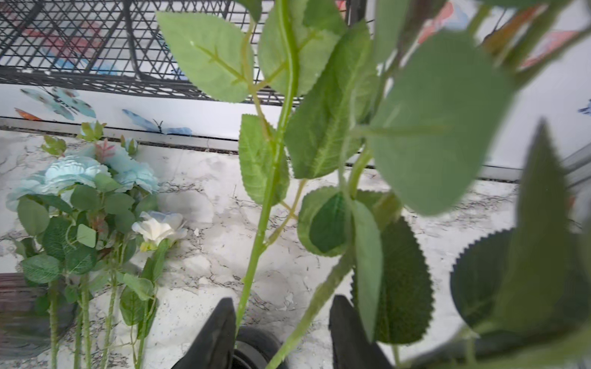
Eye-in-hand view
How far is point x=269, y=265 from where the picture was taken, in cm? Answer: 39.3cm
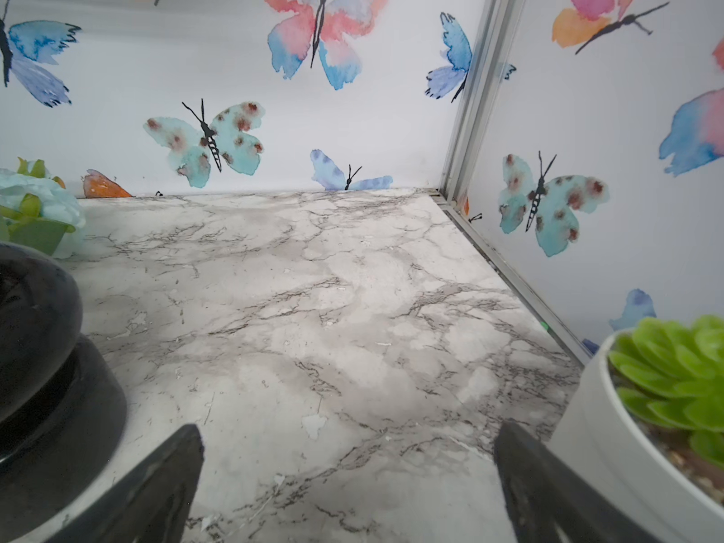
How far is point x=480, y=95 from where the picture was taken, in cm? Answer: 43.7cm
